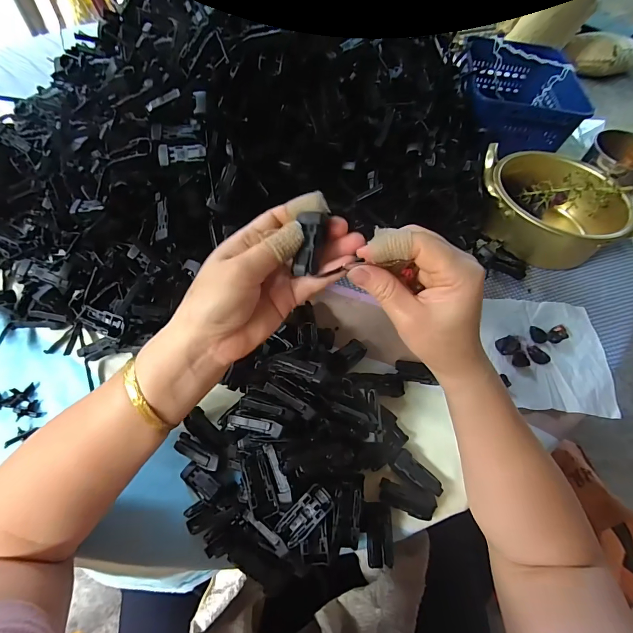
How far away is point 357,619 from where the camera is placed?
1.639 feet

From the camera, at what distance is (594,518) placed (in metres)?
0.588

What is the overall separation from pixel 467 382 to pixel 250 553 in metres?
0.210

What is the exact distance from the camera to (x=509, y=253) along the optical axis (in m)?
0.475

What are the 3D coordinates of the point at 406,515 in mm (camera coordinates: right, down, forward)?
(77, 172, 309)

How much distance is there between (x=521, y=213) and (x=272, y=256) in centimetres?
36.2

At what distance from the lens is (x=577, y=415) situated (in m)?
0.366

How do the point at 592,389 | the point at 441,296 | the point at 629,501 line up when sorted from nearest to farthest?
the point at 441,296 → the point at 592,389 → the point at 629,501

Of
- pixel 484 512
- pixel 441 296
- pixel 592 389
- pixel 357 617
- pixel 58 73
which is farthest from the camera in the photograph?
pixel 357 617

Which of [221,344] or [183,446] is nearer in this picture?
[221,344]

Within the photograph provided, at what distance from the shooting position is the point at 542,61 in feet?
2.065

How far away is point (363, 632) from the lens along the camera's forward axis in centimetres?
47.3

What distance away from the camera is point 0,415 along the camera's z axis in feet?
1.096

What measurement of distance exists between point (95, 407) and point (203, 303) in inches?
4.07

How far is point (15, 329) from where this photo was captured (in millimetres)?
375

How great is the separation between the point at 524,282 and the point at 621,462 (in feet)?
3.472

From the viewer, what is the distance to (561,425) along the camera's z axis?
1.184 feet

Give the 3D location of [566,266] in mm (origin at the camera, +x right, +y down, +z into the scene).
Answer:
(329, -65, 472)

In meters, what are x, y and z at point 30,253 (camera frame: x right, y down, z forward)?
(-0.314, -0.069, 0.394)

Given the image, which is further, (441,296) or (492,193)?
(492,193)

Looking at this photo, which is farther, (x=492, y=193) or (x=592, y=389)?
(x=492, y=193)

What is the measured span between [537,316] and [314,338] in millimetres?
276

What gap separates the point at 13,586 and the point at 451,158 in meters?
0.557
